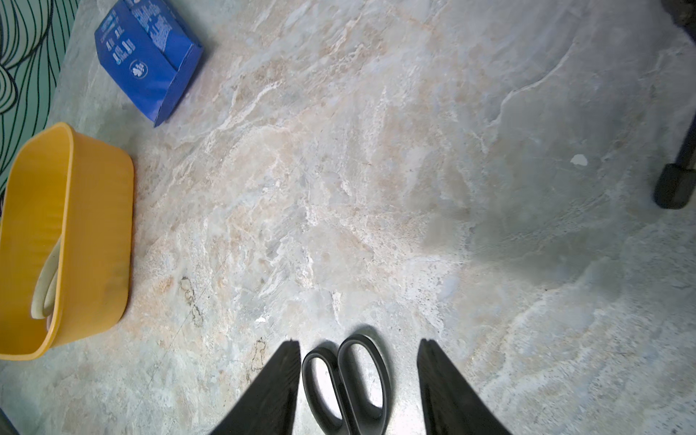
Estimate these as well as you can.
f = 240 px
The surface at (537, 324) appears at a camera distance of 15 cm.
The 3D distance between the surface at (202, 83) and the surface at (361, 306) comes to 30 cm.
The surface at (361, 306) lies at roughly 19 cm from the camera.
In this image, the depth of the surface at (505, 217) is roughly 17 cm.
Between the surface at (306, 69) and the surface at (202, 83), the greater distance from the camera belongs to the surface at (202, 83).
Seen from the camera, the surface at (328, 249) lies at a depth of 21 cm.
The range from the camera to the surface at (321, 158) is 22 cm.
